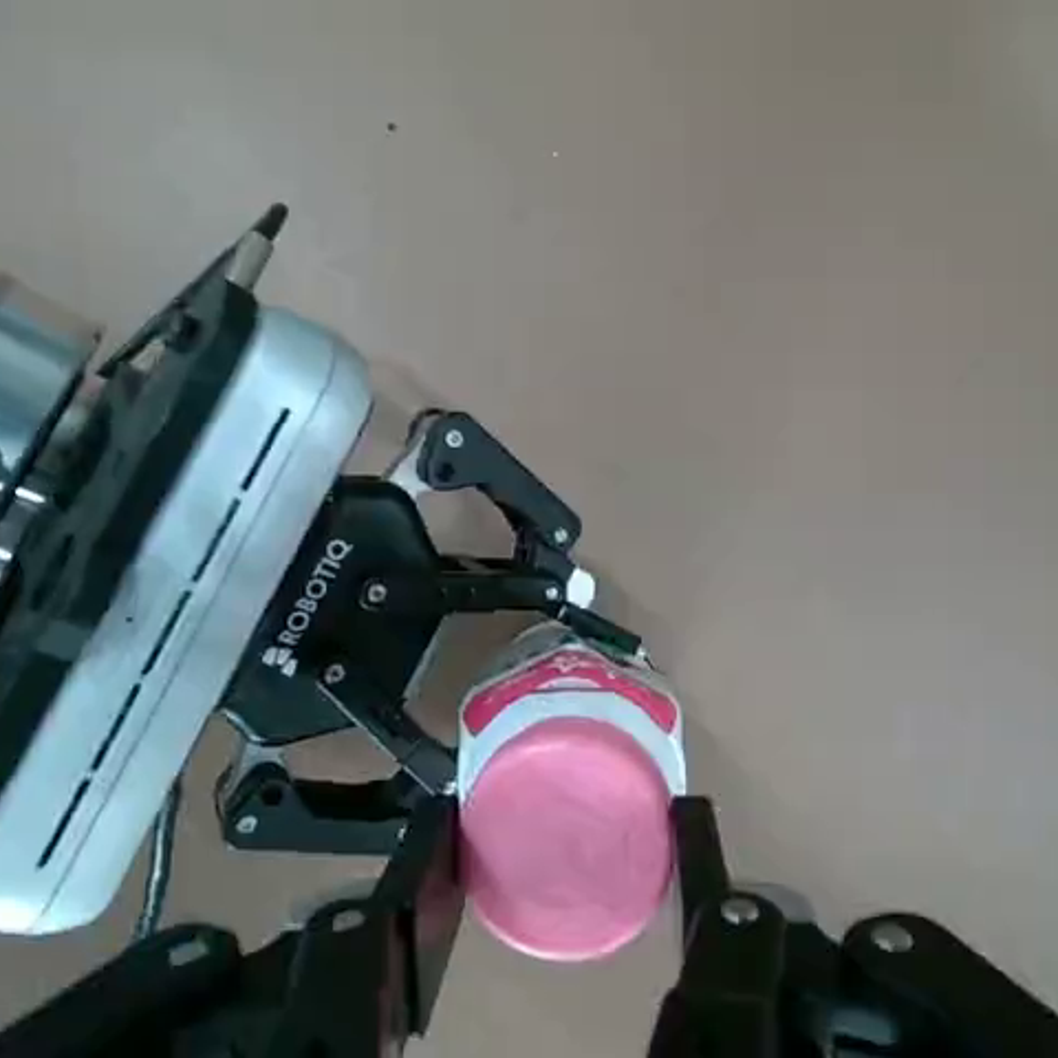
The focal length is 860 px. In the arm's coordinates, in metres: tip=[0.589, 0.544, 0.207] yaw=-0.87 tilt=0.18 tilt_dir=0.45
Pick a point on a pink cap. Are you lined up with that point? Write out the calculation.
Pink cap: pixel (563, 836)
Going straight down, the gripper lands at: (571, 831)
Offset right in the picture ~ -0.001 m
Offset up in the picture ~ 0.003 m
Picture right, in the arm's axes = (cos(yaw), sin(yaw)) = (cos(-0.87), sin(-0.87)) = (0.645, -0.764)
Picture up, in the arm's axes = (-sin(yaw), cos(yaw)) = (0.764, 0.645)
Move = offset right * picture right + offset up * picture up = -0.001 * (0.645, -0.764) + 0.003 * (0.764, 0.645) = (0.002, 0.003) m
Target = tip + move = (0.589, 0.544) + (0.002, 0.003) = (0.591, 0.547) m
Distance to move = sqrt(0.002**2 + 0.003**2) = 0.004 m
Lined up (within 0.02 m)? 0.004 < 0.02, so yes
